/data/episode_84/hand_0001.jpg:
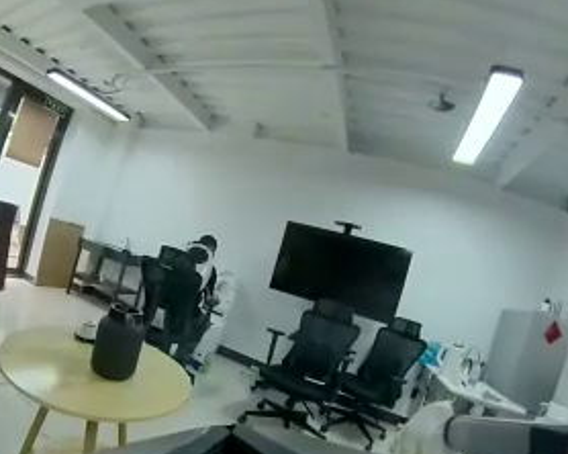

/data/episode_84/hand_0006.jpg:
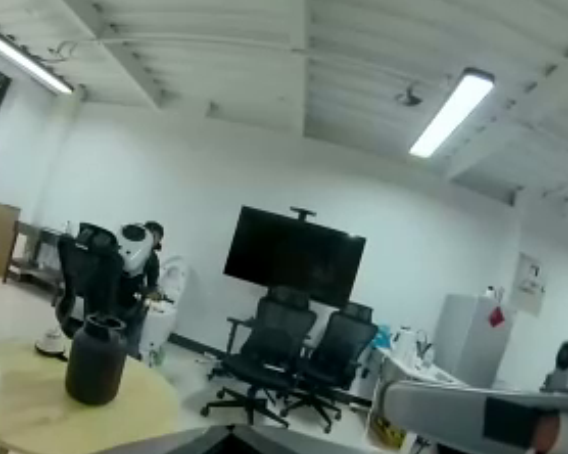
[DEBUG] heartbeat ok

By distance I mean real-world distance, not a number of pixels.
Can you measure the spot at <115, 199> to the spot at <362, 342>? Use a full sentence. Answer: The spot at <115, 199> and the spot at <362, 342> are 3.30 m apart.
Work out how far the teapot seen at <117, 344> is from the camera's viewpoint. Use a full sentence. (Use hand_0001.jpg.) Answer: Looking through the camera, the teapot seen at <117, 344> is about 0.69 m away.
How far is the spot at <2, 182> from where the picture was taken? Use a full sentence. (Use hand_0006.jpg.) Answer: The distance from the camera to the spot at <2, 182> is 3.09 m.
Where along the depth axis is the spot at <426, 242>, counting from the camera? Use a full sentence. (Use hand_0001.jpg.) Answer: Judging by eye, the spot at <426, 242> is 3.20 m from the camera.
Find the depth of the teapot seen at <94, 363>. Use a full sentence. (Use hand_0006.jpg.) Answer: The estimated depth of the teapot seen at <94, 363> from the camera is 0.55 m.
